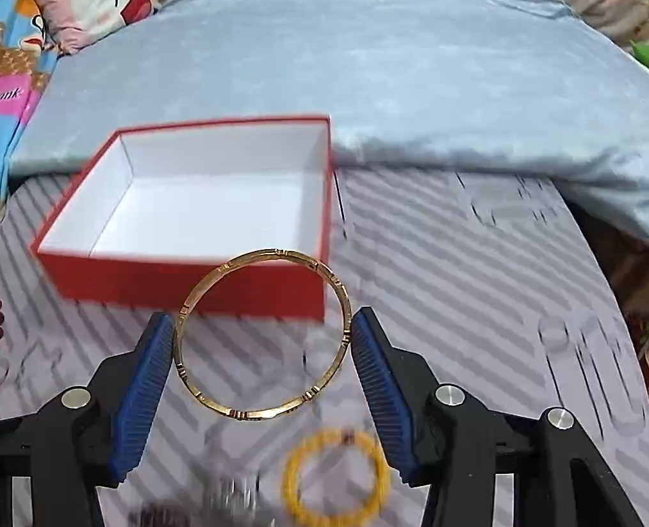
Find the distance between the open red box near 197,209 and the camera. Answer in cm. 36.4 cm.
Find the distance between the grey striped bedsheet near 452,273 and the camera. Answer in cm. 30.7 cm.
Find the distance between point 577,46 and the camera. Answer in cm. 66.9 cm.
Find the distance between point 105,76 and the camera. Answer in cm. 54.6 cm.
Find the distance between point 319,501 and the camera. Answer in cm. 20.0 cm.
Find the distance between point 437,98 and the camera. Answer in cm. 44.3 cm.
